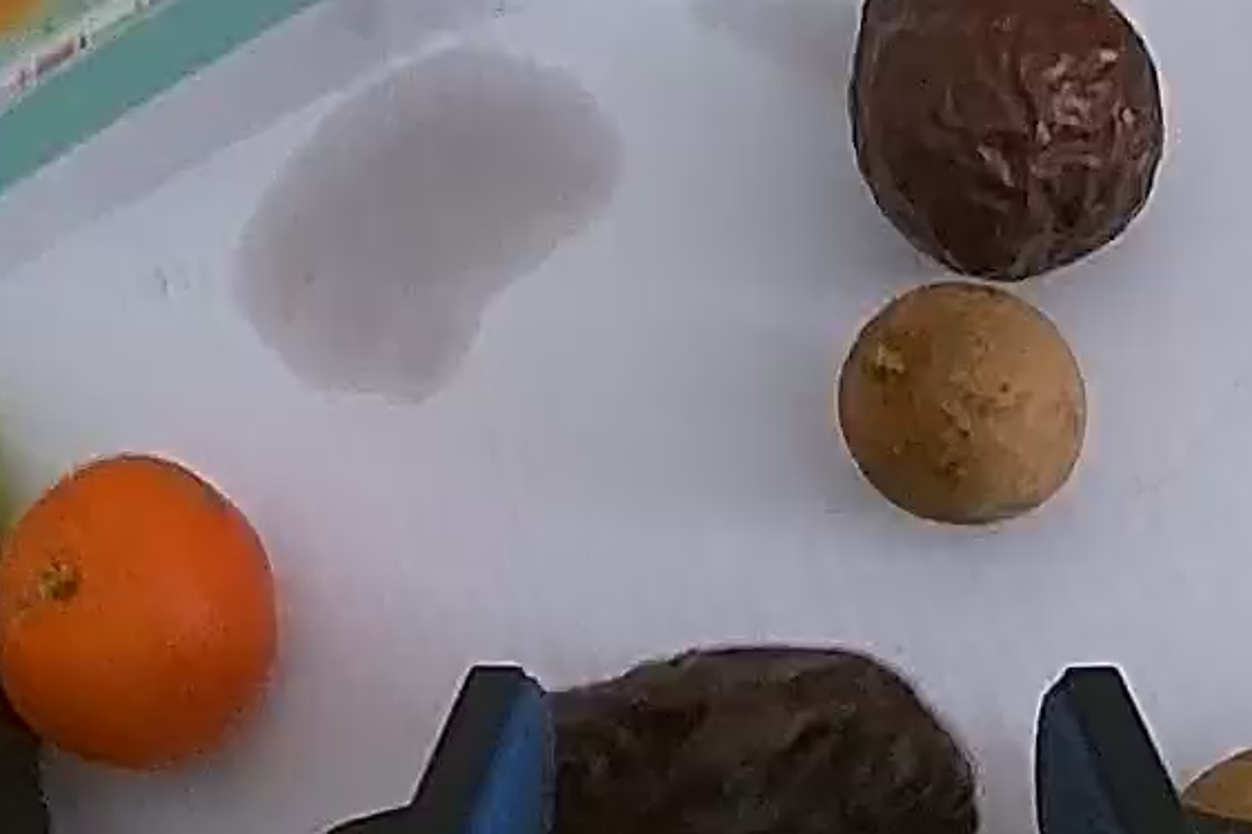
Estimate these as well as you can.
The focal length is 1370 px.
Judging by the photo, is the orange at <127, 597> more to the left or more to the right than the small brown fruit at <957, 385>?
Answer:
left
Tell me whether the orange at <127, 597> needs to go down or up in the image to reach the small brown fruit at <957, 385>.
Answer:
up
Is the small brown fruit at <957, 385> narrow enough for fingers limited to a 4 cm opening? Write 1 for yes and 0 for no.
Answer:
1
